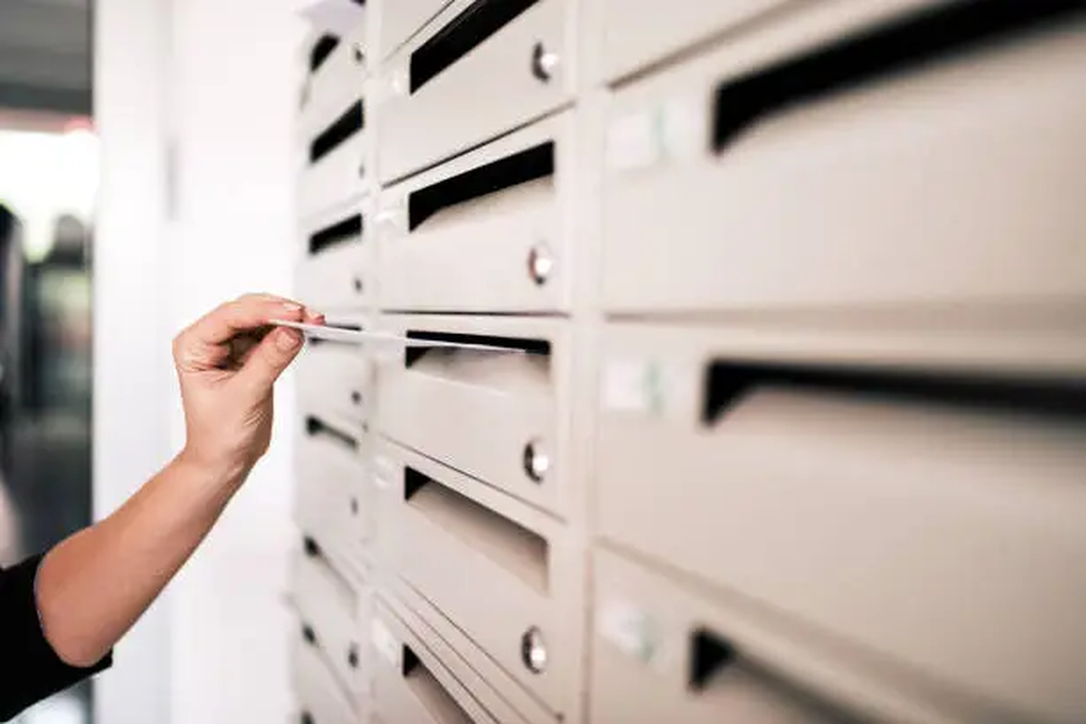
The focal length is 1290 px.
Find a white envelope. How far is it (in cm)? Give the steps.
Pixel: (384, 338)
Edges: (272, 323), (526, 354)
Apparent span = √((526 - 272)² + (354 - 323)²) = 256 px
Physical span ≈ 18.0 cm
Depth = focal length × physical span / apparent span = 1290 × 18.0 / 256 = 90.7 cm
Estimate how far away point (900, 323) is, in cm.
60.3
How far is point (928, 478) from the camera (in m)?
0.59
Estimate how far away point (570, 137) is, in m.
0.79
